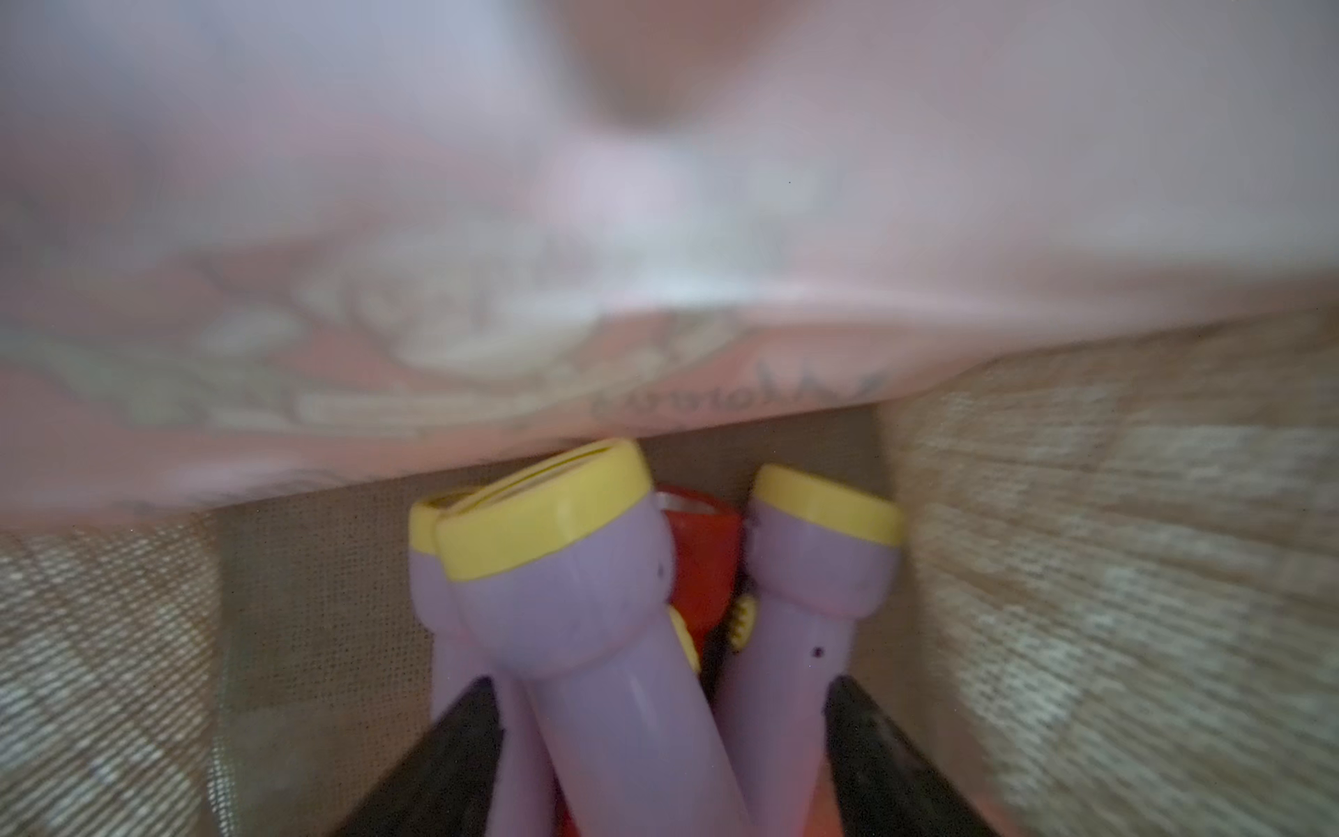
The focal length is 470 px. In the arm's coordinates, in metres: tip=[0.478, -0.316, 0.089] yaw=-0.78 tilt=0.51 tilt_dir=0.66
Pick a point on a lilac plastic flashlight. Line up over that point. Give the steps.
Lilac plastic flashlight: at (825, 533)
Spot straight below the gripper: (657, 670)
Gap right in the picture ≈ 0.049 m
Gap up in the picture ≈ 0.024 m
Picture right, in the arm's axes = (cos(yaw), sin(yaw)) = (cos(-0.78), sin(-0.78)) = (0.711, -0.703)
Picture up, in the arm's axes = (-sin(yaw), cos(yaw)) = (0.703, 0.711)
Move = gap right * picture right + gap up * picture up = 0.049 * (0.711, -0.703) + 0.024 * (0.703, 0.711) = (0.052, -0.017) m
New position = tip + move = (0.478, -0.316) + (0.052, -0.017) = (0.530, -0.333) m
Distance to move = sqrt(0.052^2 + (-0.017)^2) = 0.055 m
Already lined up (within 0.02 m)? 0.055 >= 0.02, so no
